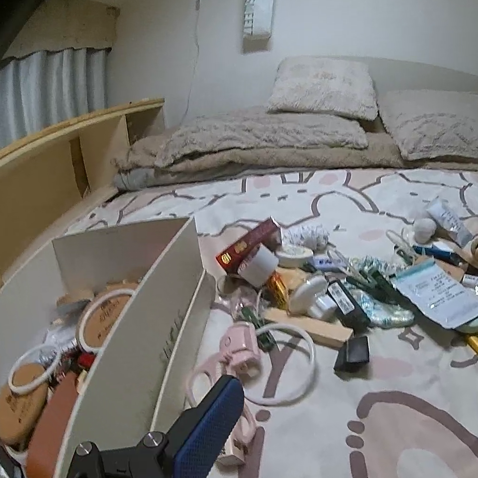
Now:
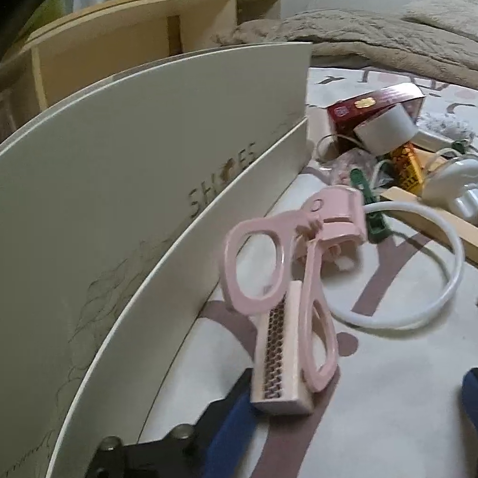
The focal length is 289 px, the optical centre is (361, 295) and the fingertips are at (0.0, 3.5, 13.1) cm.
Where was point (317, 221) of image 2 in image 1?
[228, 355]
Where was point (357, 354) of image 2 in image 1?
[271, 419]
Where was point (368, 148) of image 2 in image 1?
[250, 283]
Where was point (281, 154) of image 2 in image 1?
[197, 305]
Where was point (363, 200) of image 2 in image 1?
[253, 327]
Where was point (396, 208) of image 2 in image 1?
[273, 327]
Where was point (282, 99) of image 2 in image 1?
[186, 271]
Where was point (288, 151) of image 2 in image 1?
[200, 299]
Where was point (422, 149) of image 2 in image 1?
[287, 268]
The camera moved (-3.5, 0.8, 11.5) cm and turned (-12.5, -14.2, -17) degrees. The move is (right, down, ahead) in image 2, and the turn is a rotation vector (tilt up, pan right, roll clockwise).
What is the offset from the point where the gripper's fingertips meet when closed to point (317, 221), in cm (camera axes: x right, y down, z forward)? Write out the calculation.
In image 1: (228, 355)
Lens distortion: too large to triangulate
Estimated depth ≈ 13.7 cm
Right of the camera = (x - centre x) · depth / focal length = (317 - 361) · 13.7 / 289 = -2.1 cm
Down from the camera = (y - centre y) · depth / focal length = (221 - 295) · 13.7 / 289 = -3.5 cm
From the fingertips = (right, down, depth) - fingertips = (-2.1, -3.5, 13.7) - (0.0, 3.5, 13.1) = (-2.1, -7.0, 0.6) cm
Between the fingers? no
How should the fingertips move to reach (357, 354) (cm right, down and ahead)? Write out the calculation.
In image 1: (271, 419)
Lens distortion: too large to triangulate
Estimated depth ≈ 12.7 cm
Right of the camera = (x - centre x) · depth / focal length = (357 - 361) · 12.7 / 289 = -0.2 cm
Down from the camera = (y - centre y) · depth / focal length = (354 - 295) · 12.7 / 289 = 2.6 cm
From the fingertips = (right, down, depth) - fingertips = (-0.2, 2.6, 12.7) - (0.0, 3.5, 13.1) = (-0.2, -0.9, -0.4) cm
Between the fingers? yes
